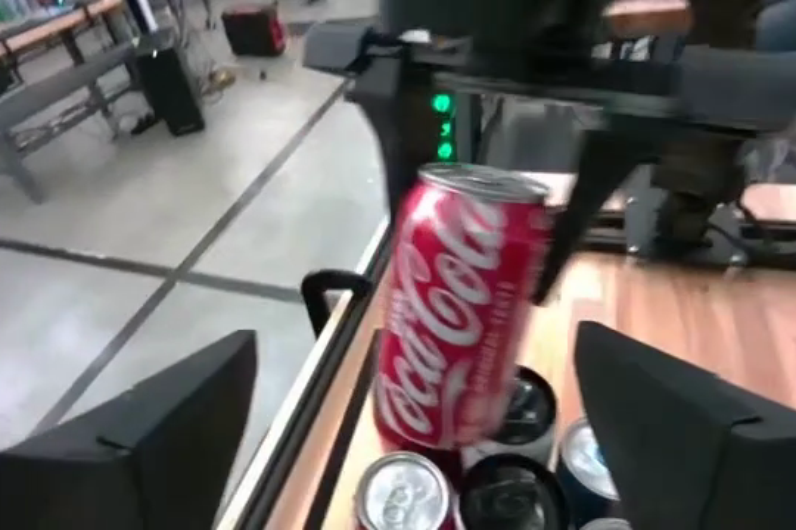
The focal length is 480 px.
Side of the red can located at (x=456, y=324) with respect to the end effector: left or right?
right

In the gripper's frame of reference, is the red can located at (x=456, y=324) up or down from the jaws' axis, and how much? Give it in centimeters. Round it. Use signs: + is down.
3

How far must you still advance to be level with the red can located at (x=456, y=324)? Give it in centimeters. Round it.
8

